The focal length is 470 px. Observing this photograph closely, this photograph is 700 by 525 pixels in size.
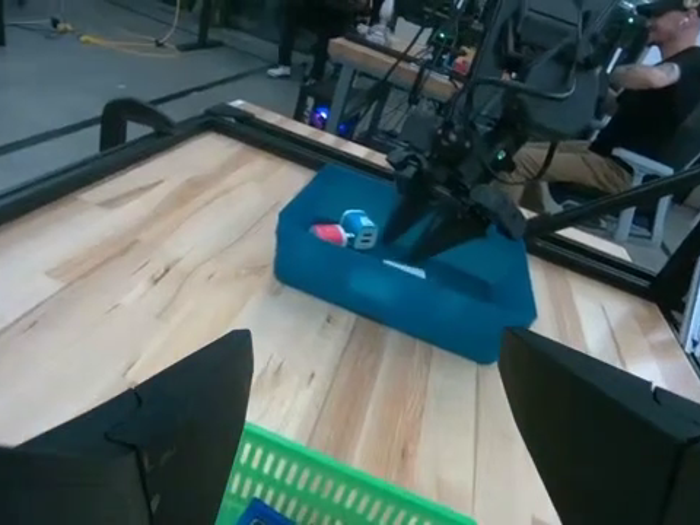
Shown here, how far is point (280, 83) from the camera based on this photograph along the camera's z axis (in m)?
4.558

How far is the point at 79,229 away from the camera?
1.485 ft

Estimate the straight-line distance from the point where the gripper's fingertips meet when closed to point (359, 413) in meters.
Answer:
0.280

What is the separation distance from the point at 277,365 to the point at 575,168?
8.292 ft

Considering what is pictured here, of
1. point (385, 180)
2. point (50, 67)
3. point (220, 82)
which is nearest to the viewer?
point (385, 180)

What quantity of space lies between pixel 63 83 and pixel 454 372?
3.555 metres

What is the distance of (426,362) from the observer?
1.465ft

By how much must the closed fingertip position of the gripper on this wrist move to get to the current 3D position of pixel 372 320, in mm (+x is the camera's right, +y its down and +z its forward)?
(14, 38, 366)

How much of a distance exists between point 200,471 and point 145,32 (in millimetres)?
5523

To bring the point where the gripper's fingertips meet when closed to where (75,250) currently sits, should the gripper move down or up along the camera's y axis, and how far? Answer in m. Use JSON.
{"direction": "up", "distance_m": 0.031}

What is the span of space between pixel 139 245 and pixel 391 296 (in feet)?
0.832

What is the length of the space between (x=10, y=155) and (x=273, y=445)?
2.535 meters

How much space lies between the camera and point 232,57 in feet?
15.876

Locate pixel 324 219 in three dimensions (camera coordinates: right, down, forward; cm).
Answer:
(-3.4, -5.6, 61.3)

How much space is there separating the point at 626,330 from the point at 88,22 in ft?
17.004

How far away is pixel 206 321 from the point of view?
0.403 metres

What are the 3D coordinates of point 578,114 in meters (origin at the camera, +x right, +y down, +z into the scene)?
(0.192, -0.125, 0.401)

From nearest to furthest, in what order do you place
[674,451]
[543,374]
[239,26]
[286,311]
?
[674,451], [543,374], [286,311], [239,26]

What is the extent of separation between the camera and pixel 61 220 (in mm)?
457

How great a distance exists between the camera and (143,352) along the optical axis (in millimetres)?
356

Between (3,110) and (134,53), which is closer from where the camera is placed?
(3,110)

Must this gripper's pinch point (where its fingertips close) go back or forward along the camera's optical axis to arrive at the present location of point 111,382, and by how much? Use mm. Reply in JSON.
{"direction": "forward", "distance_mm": 216}

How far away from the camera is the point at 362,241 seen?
56.8 cm

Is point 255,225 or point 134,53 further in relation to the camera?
point 134,53

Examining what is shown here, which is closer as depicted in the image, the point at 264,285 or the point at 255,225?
the point at 264,285

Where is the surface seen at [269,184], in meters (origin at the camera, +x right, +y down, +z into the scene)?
(-0.115, -0.110, 0.668)

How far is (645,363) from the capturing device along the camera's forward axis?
0.564 metres
